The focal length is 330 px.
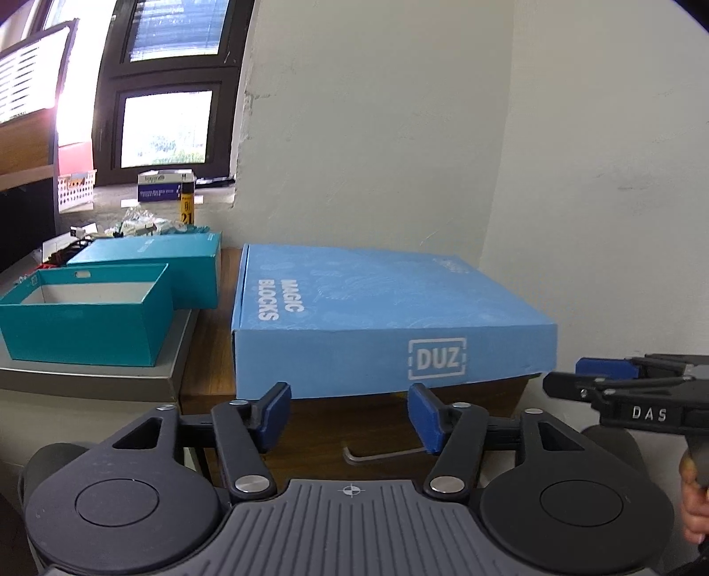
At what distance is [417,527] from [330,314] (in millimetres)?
226

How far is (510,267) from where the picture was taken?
673 millimetres

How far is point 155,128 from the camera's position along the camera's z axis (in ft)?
3.928

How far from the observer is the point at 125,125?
113.9cm

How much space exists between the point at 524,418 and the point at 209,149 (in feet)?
5.274

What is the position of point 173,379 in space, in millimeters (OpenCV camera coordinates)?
(-133, 53, 219)

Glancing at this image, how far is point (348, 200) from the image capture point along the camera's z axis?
2.151ft

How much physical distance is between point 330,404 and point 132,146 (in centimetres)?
164.6

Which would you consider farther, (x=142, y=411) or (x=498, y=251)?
(x=498, y=251)

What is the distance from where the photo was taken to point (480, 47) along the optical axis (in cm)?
54.0

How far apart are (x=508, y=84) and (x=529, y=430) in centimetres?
83.3

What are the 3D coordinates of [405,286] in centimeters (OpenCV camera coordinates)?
(5.8, -2.5, 35.7)

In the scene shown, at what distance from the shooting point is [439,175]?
66.8 centimetres

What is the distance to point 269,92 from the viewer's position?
52.7 centimetres

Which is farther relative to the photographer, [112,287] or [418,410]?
[112,287]

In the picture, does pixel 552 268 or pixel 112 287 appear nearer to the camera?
pixel 112 287

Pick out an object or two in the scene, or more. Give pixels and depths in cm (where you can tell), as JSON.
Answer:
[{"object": "brown wooden cabinet", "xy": [208, 381], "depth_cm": 25.8}, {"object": "small hex key", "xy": [379, 458], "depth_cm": 32.5}, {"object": "open teal box", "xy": [88, 328], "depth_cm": 18.7}, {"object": "closed teal box", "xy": [155, 257], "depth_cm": 27.0}, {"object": "grey cabinet", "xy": [88, 381], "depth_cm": 19.1}, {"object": "window sill", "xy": [164, 212]}]

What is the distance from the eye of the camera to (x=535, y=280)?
598mm
